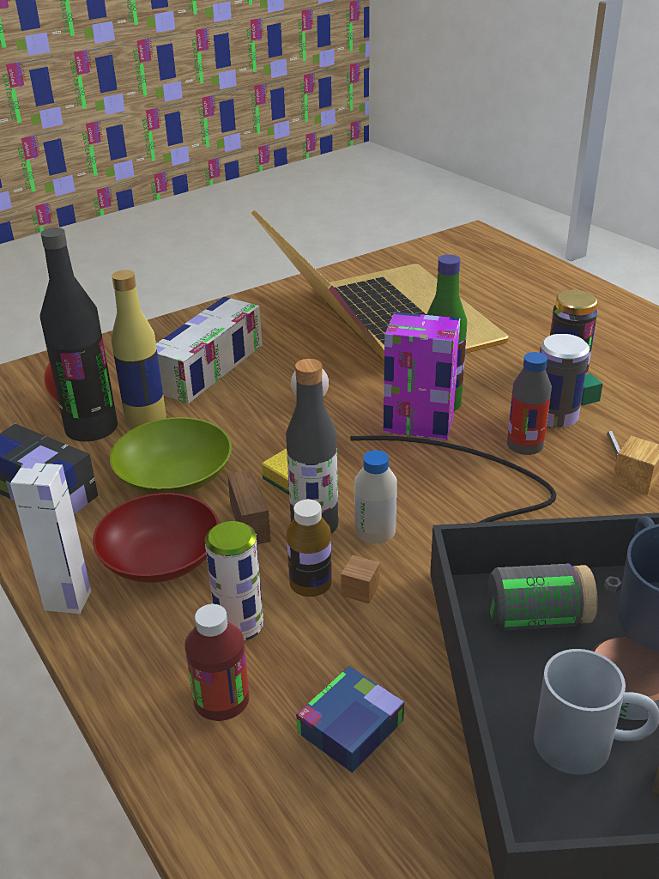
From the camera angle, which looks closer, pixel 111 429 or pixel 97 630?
pixel 97 630

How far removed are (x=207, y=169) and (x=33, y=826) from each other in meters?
3.234

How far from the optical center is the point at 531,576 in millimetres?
1015

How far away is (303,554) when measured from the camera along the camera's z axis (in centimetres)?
106.0

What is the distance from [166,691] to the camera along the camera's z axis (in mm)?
988

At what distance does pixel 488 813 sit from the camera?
0.827 metres

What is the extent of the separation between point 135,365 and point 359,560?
447mm

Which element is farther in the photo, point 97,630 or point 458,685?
point 97,630

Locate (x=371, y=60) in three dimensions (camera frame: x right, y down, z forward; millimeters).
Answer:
(205, -1830, 4602)

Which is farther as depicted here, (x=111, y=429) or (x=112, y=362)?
(x=112, y=362)

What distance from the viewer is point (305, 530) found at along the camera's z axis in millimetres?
1049

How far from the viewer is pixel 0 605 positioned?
2191 mm

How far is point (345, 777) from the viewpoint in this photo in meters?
0.900

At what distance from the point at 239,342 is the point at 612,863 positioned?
96.5 centimetres

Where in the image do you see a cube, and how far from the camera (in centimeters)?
(637, 465), 122.2 centimeters

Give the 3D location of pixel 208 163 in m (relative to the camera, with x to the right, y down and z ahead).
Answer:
(-0.550, -1.249, 4.315)

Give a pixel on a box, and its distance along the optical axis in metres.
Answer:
[51,536], 1.016 metres

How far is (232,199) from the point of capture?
4225mm

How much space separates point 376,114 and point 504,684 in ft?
13.713
